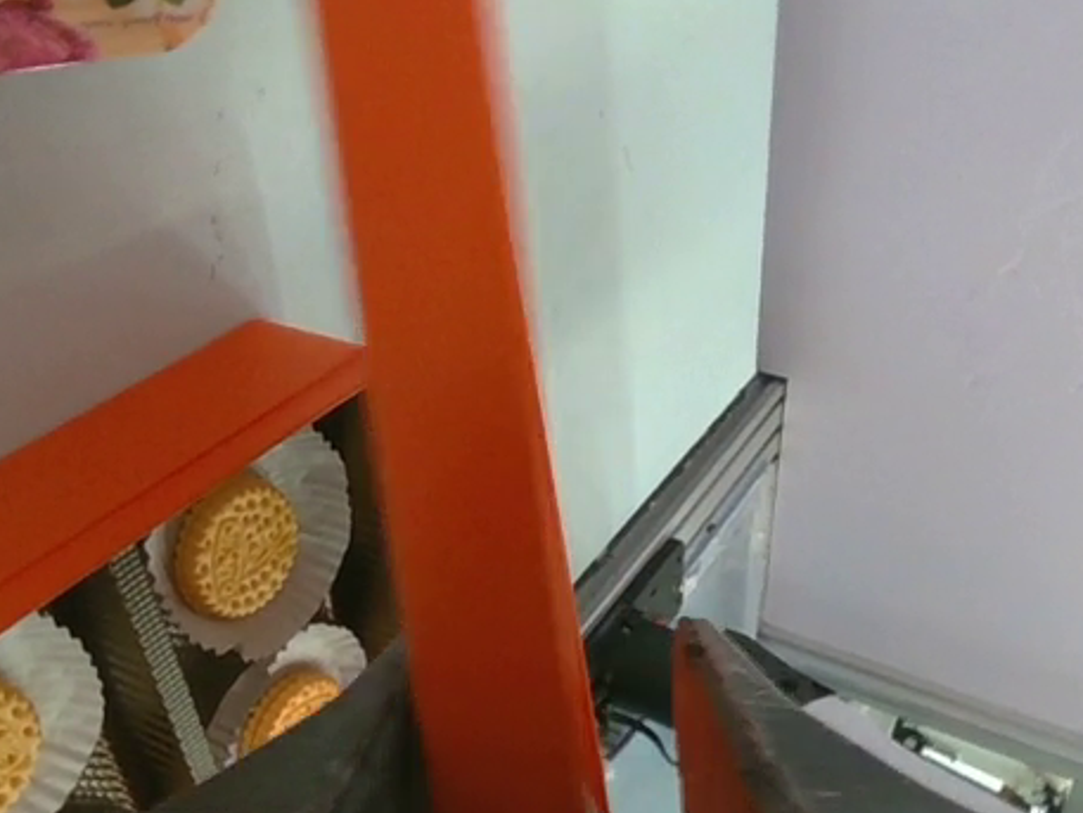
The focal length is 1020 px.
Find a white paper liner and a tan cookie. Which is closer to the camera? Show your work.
White paper liner: pixel (39, 660), depth ~ 28.5 cm
Tan cookie: pixel (242, 529), depth ~ 33.9 cm
Depths: 28.5 < 33.9
Answer: white paper liner
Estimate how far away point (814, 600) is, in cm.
97.5
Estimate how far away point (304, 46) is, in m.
0.324
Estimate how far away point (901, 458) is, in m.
0.846
